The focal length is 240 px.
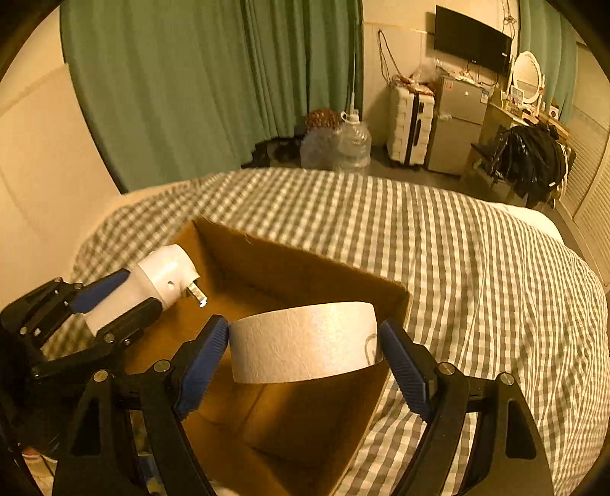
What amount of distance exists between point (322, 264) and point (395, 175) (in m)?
1.633

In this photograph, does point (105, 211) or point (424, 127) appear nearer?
point (105, 211)

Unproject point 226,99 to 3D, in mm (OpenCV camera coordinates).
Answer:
(-521, -1048, 1252)

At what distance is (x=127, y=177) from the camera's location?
66.5 cm

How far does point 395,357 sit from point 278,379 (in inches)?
1.90

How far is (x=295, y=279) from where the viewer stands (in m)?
0.220

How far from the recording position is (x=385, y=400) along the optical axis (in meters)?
0.201

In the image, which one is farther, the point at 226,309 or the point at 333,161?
the point at 333,161

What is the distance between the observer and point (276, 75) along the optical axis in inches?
61.23

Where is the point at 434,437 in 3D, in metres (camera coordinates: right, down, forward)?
(0.034, 0.047, 0.040)

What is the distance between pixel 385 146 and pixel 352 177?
68.67 inches

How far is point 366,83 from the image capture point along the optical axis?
148.0 cm

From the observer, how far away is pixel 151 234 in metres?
0.300

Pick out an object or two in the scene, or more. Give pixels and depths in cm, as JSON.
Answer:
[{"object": "grey-and-white checked bedcover", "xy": [477, 244], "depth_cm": 29.0}]

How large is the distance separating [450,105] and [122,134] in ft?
6.101

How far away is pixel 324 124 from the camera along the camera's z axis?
1756mm

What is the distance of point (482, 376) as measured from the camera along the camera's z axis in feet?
0.586

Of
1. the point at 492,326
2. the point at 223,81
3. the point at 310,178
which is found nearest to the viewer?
the point at 492,326
